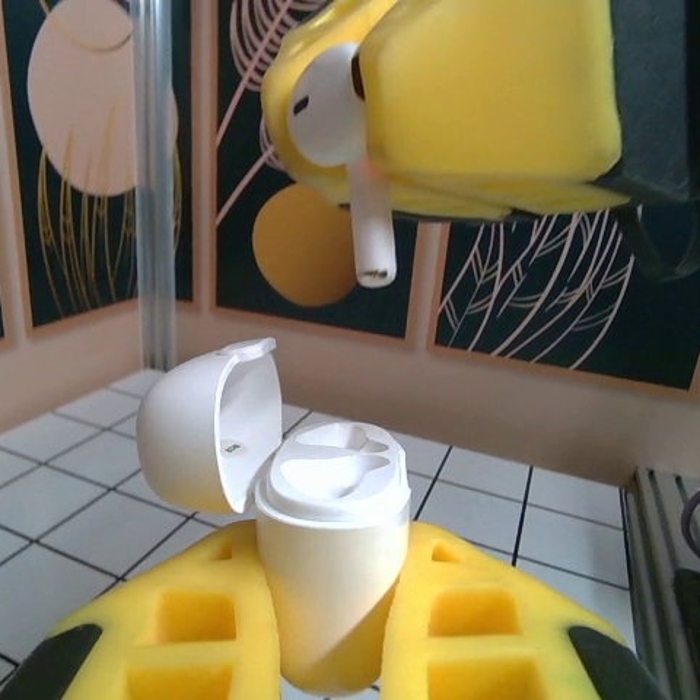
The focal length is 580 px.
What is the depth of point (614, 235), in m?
0.67
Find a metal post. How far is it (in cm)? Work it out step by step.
Pixel: (152, 174)
Endpoints: (138, 185), (174, 184)
Apparent span = sqrt((174 - 138)**2 + (185 - 184)**2) = 36 px
Real span ~ 5.5 cm
Distance = focal length * real span / apparent span = 580 * 5.5 / 36 = 88.6 cm
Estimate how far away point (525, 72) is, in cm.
7.5
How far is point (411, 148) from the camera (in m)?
0.08
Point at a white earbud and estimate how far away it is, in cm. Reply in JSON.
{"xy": [328, 117], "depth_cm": 7.7}
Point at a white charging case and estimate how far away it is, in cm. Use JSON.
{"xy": [328, 554], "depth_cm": 7.1}
